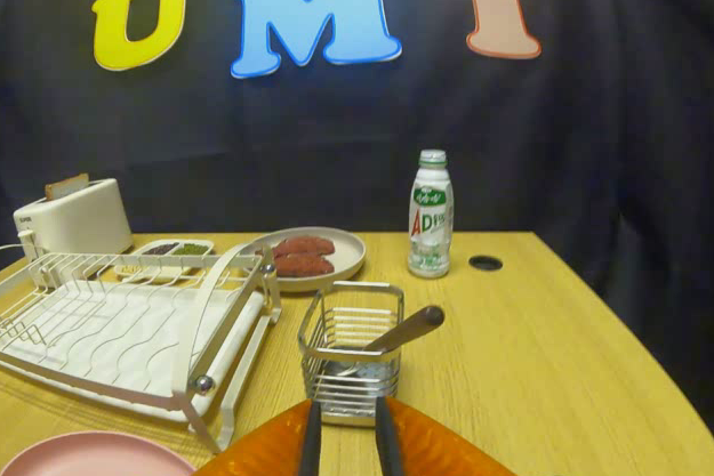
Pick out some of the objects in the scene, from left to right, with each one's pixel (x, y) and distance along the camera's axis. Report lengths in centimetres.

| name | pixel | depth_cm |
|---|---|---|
| white toaster | [90, 219] | 53.7 |
| brown sausage | [293, 265] | 54.0 |
| brown sausage | [311, 244] | 61.1 |
| brown-handled utensil | [424, 321] | 17.5 |
| white bottle | [431, 209] | 48.0 |

